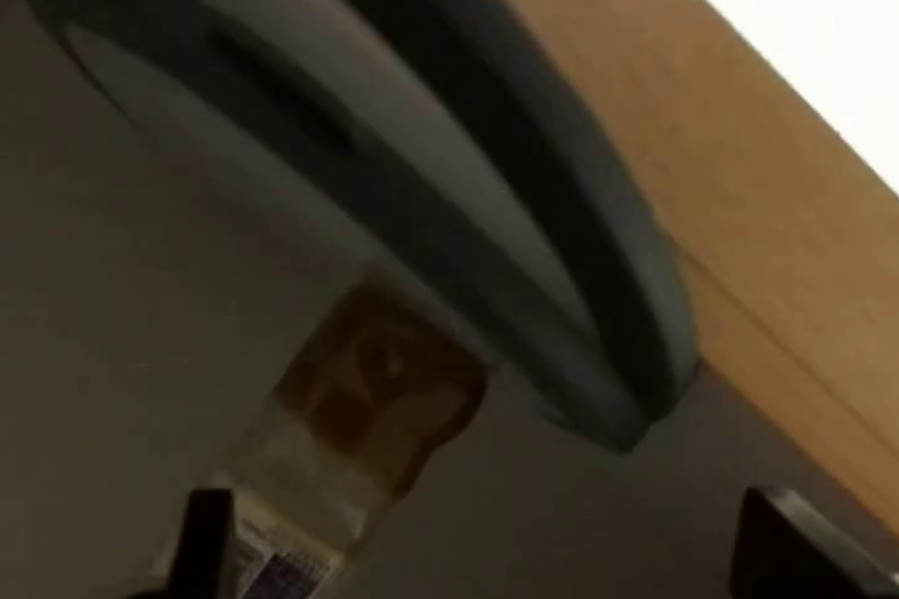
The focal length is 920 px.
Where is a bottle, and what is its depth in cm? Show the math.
Location: (373, 396)
Endpoints: (262, 414), (380, 513)
Span in pixels = sqrt((380 - 262)**2 + (513 - 414)**2) = 154 px
Real span ~ 5.6 cm
Depth = focal length * real span / span in pixels = 920 * 5.6 / 154 = 33.5 cm
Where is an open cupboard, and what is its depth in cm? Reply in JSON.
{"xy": [840, 290], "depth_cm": 24.5}
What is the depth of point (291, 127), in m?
0.213
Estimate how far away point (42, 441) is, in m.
0.487
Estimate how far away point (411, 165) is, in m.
0.206
